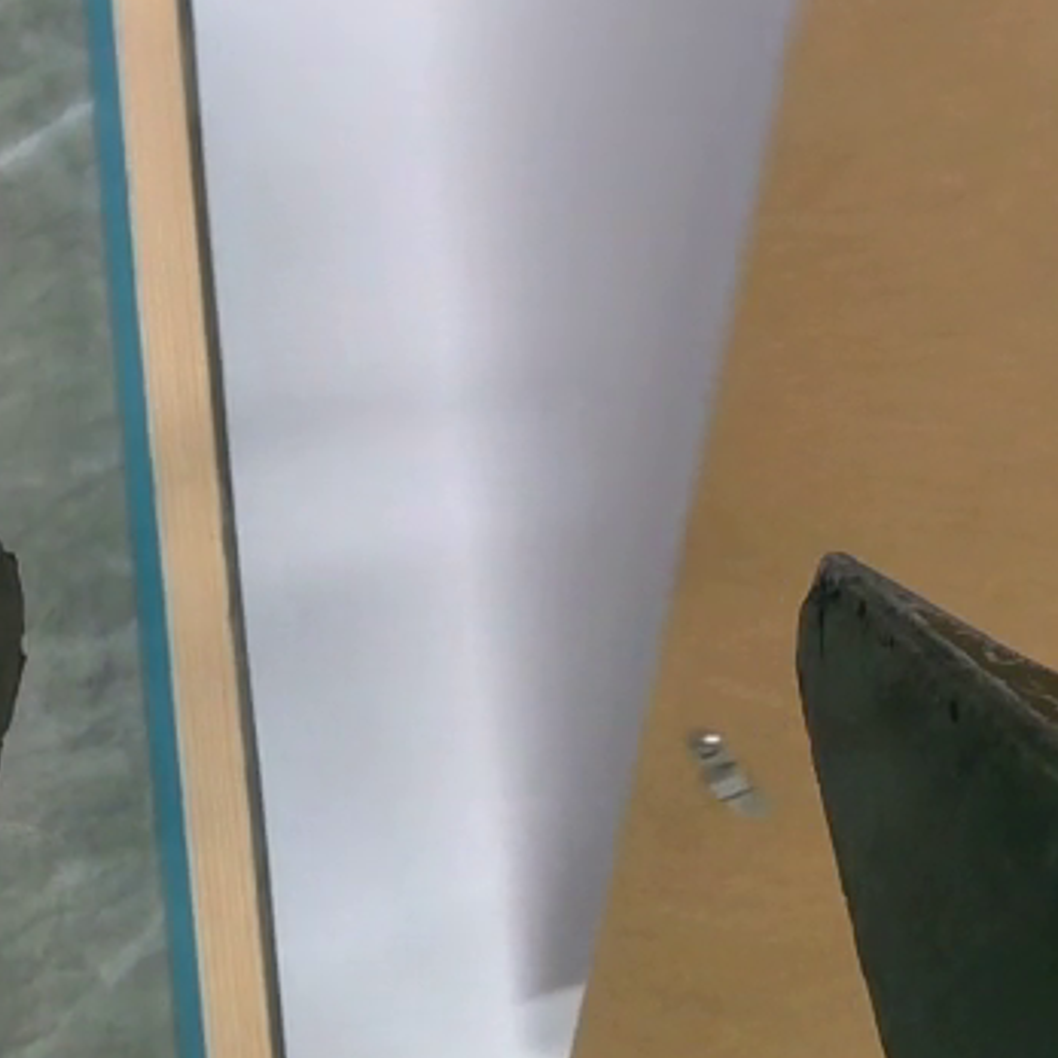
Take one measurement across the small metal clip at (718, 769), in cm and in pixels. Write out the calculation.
Actual size: about 2.1 cm
Endpoints: (693, 733), (751, 815)
Size in pixels = sqrt((751 - 693)^2 + (815 - 733)^2) = 100 px
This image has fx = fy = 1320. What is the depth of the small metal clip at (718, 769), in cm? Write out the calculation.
Distance from the camera = focal length * actual size / size in pixels = 1320 * 2.1 / 100 = 27.7 cm
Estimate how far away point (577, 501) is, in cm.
36.6
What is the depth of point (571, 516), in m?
0.36
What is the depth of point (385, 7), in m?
0.34
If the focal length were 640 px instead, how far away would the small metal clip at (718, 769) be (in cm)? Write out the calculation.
Distance from the camera = focal length * actual size / size in pixels = 640 * 2.1 / 100 = 13.4 cm
